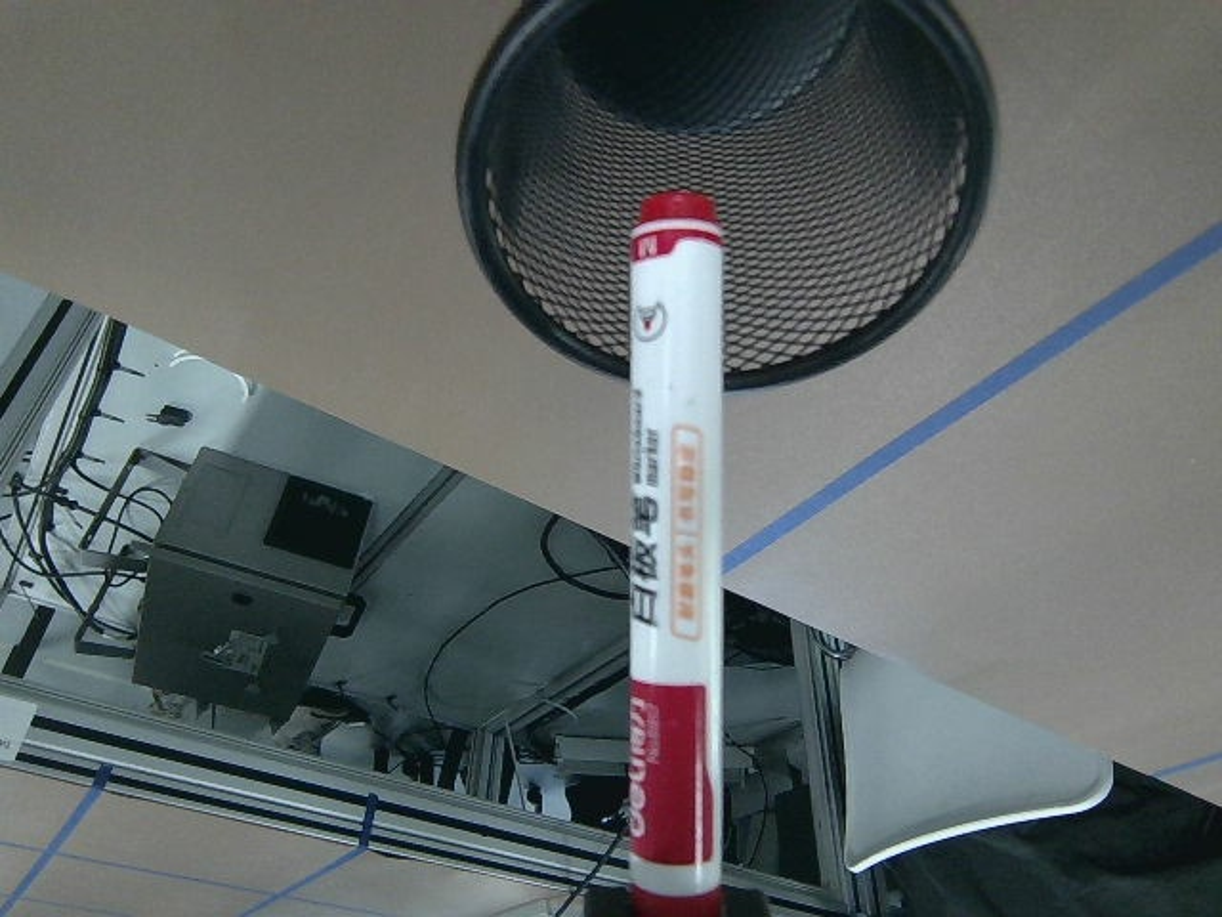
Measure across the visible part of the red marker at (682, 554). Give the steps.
Real size: about 1.3 cm
Edges: (631, 554), (718, 554)
Apparent size = 718 - 631 = 87 px
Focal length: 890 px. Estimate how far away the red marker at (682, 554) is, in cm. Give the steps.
Depth = focal length * real size / apparent size = 890 * 1.3 / 87 = 13.3 cm
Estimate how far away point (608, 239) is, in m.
0.211
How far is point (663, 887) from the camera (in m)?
0.127
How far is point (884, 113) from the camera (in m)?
0.197
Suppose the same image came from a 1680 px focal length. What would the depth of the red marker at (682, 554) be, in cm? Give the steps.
Depth = focal length * real size / apparent size = 1680 * 1.3 / 87 = 25.1 cm
